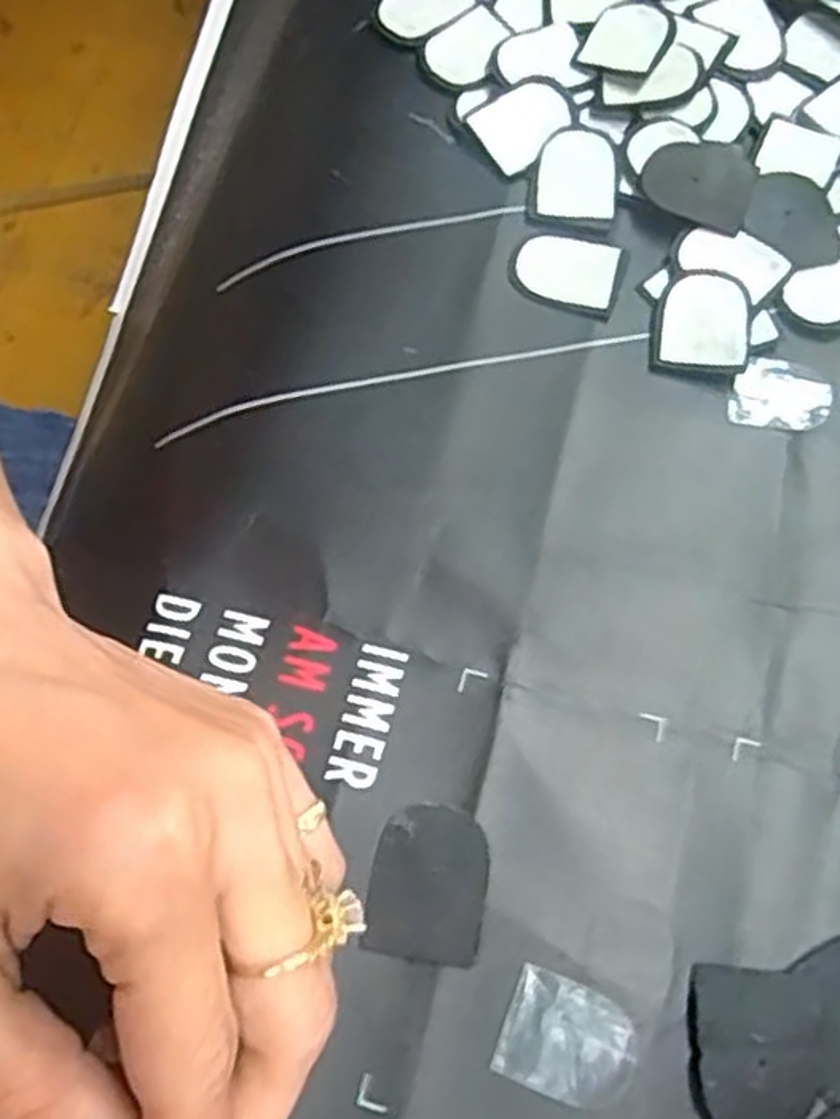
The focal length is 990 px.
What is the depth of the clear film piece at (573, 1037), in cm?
22.0
